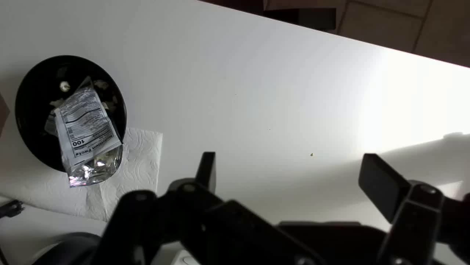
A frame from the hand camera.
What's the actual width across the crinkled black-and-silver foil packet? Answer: 8.4 cm
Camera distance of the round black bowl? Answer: 45.4 cm
